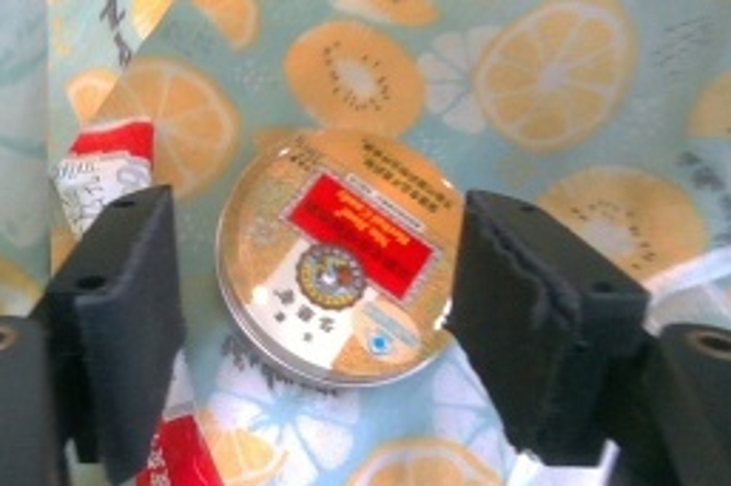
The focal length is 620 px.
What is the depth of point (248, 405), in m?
0.165
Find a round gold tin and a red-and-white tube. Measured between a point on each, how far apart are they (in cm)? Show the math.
Round gold tin: at (334, 257), depth ≈ 15.8 cm
Red-and-white tube: at (180, 484), depth ≈ 13.6 cm
Gap across the image ≈ 6.3 cm
Depth gap = 15.8 - 13.6 = 2.2 cm
Total distance = sqrt(gap across the image^2 + depth gap^2) = sqrt(6.3^2 + 2.2^2) = 6.7 cm
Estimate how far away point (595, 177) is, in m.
0.192
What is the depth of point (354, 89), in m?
0.205
